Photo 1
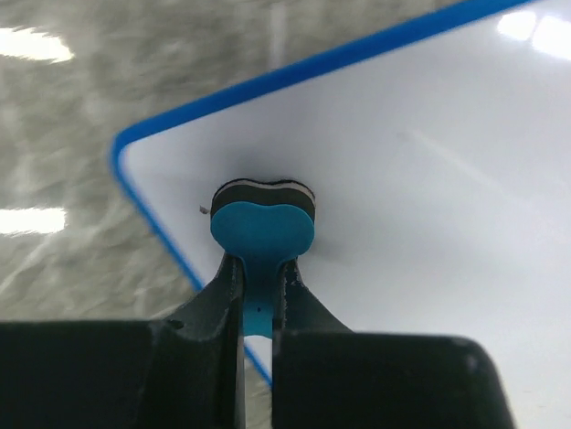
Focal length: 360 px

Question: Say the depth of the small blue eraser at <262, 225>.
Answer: 11.9 cm

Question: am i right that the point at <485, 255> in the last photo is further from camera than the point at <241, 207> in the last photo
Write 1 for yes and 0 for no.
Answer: 1

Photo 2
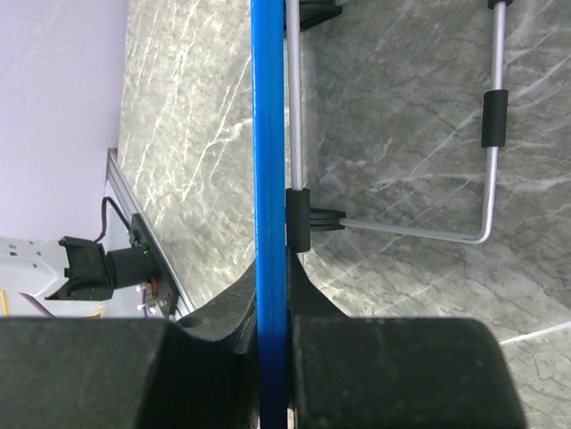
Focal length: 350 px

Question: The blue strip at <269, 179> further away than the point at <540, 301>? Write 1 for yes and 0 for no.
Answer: 0

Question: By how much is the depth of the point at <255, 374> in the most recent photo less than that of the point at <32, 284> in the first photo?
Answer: 10.5 cm

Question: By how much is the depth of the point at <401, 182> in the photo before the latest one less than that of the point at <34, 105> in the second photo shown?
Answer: 46.5 cm

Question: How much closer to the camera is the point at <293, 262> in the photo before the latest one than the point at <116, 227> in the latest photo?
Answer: 62.9 cm

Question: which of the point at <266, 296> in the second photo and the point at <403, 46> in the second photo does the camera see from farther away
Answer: The point at <403, 46> in the second photo

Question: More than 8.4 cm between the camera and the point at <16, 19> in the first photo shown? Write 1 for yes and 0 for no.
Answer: 1

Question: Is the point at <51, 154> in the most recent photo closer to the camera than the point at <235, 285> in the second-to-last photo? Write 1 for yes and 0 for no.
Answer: 0

